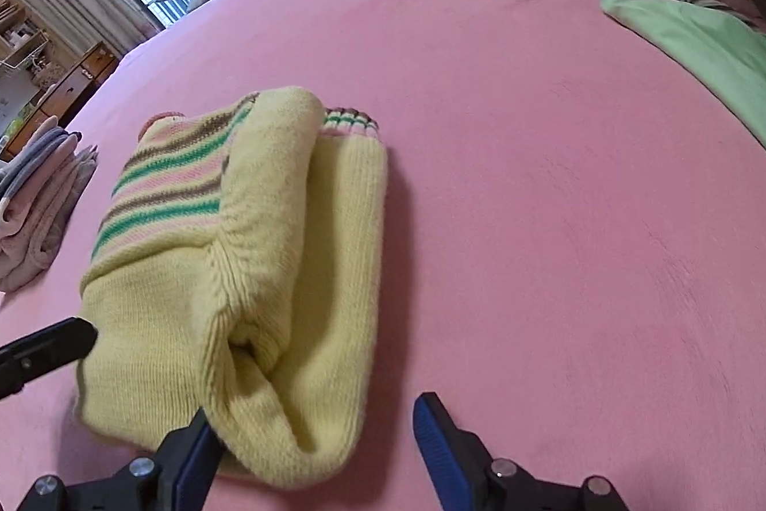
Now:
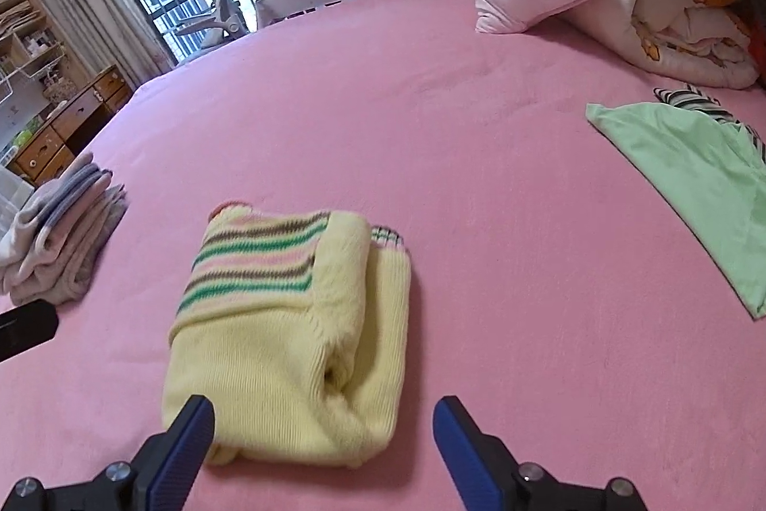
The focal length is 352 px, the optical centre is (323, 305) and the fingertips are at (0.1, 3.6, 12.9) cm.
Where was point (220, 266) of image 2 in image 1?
[129, 195]
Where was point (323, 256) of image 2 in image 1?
[239, 154]
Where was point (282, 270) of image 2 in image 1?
[196, 185]
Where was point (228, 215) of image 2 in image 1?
[151, 131]
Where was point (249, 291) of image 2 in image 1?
[154, 221]
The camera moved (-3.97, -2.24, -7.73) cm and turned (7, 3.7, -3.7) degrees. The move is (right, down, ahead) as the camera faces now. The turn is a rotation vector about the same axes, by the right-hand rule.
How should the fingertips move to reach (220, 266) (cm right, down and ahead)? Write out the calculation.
Same point in image 1: (129, 195)
Lens distortion: too large to triangulate
Depth by eye ≈ 25.9 cm
Right of the camera ≈ -7.9 cm
Down from the camera ≈ -2.9 cm
Offset = (right, down, depth) − fingertips = (-7.9, -2.9, 25.9) − (0.1, 3.6, 12.9) = (-8.0, -6.5, 13.0) cm
Between the fingers? no
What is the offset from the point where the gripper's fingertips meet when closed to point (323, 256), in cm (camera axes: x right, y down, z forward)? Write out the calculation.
Same point in image 1: (239, 154)
Lens distortion: significant, but it mostly cancels in the depth
Without the rotation = (239, 154) rotated by (-7, -3.7, 3.7) degrees = (227, 195)
Parallax in x = 227 − 323 = -96 px
Pixels from centre = 227 − 323 = -96 px
Depth = (focal length × move right − pixels from centre × move ahead) ÷ parallax = (352 × (-3.97) − (-96) × (-7.73)) ÷ (-96) = (-1397.44 − 742.08) ÷ (-96) = -2139.52 ÷ (-96) = 22.3 cm
Right of the camera = (x − centre x) × depth ÷ focal length = (323 − 323) × 22.3 ÷ 352 = 0.0 cm
Down from the camera = (y − centre y) × depth ÷ focal length = (256 − 305) × 22.3 ÷ 352 = -3.1 cm
Offset = (right, down, depth) − fingertips = (0.0, -3.1, 22.3) − (0.1, 3.6, 12.9) = (-0.1, -6.7, 9.4) cm
Between the fingers? no
